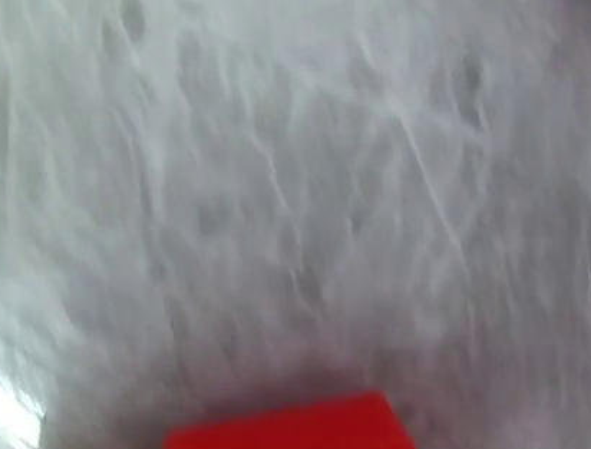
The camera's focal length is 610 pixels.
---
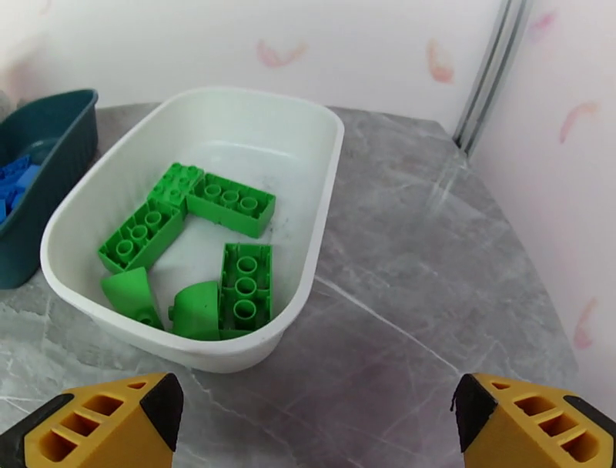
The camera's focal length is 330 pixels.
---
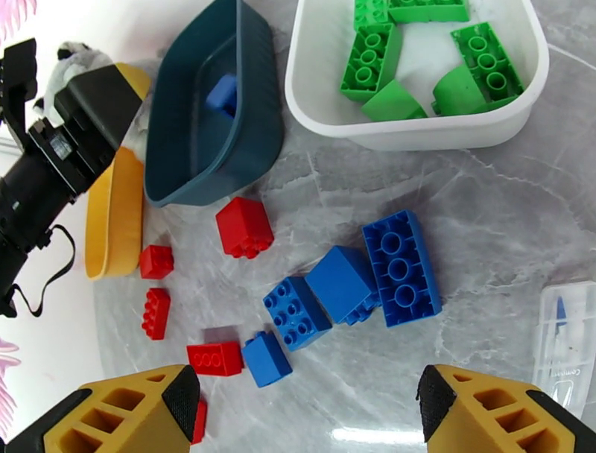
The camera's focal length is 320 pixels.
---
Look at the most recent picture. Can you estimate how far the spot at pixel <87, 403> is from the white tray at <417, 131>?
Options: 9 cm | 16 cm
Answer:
16 cm
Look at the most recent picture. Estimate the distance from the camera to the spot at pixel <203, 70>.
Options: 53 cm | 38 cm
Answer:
38 cm
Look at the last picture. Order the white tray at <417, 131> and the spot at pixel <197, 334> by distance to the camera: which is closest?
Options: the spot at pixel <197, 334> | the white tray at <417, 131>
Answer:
the white tray at <417, 131>
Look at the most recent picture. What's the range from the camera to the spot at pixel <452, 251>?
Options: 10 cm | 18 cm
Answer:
18 cm
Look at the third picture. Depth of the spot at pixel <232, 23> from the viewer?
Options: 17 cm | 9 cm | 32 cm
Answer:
32 cm
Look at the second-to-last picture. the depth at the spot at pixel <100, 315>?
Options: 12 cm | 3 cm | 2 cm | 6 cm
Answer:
12 cm
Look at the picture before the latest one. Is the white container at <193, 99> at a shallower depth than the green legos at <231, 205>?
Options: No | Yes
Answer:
No
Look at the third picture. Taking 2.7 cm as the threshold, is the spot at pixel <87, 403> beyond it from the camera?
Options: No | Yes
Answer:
Yes
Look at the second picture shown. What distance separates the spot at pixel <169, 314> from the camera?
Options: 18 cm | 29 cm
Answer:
18 cm
